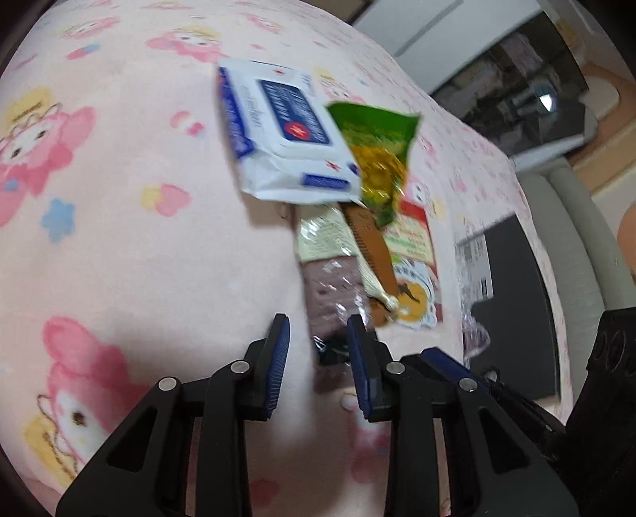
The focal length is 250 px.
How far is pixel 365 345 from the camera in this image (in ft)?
0.306

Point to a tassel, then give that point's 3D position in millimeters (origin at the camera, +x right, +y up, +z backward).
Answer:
(373, 255), at (44, 3, -184)

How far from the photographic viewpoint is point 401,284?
0.190 meters

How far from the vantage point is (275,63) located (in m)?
0.209

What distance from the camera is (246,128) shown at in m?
0.126

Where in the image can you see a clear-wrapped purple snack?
[330, 287]

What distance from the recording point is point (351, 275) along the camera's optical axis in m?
0.153

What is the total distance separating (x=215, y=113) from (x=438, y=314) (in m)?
0.243

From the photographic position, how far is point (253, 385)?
0.238 feet

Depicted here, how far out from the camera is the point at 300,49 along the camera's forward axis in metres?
0.268

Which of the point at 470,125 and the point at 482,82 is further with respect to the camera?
the point at 470,125

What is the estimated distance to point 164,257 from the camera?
0.307ft

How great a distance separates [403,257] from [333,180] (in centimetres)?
9.7

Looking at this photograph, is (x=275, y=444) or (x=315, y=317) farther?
(x=315, y=317)

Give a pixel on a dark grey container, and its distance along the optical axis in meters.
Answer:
(512, 301), 0.202 meters

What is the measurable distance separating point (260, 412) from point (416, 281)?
0.174 metres

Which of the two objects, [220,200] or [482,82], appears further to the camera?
[482,82]

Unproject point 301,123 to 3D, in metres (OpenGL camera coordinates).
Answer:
(-0.010, 0.097, -0.155)

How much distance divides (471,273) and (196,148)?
323 millimetres

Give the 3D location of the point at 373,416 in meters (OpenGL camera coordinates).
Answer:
(0.018, -0.051, -0.065)

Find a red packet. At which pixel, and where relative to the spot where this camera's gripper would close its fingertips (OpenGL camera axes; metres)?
(413, 255), offset (0.091, 0.038, -0.084)

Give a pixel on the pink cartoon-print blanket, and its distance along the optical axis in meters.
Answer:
(119,238), 0.081 meters
